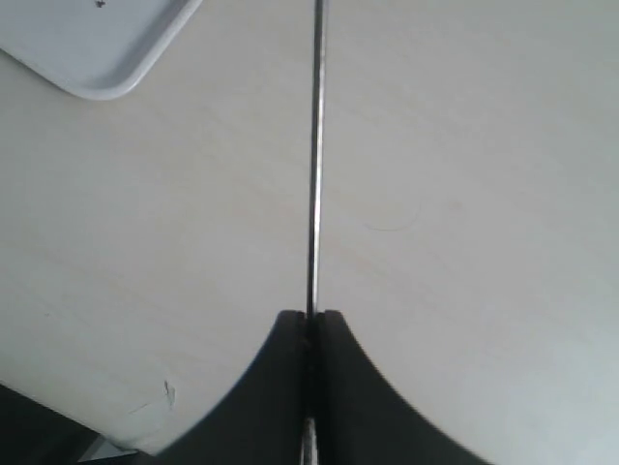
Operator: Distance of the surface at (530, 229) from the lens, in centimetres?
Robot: 35.8cm.
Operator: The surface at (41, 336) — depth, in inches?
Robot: 11.4in.
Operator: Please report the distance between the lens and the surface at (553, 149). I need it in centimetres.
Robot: 37.0cm.
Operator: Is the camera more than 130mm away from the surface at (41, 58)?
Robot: Yes.
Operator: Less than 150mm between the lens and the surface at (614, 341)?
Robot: No.
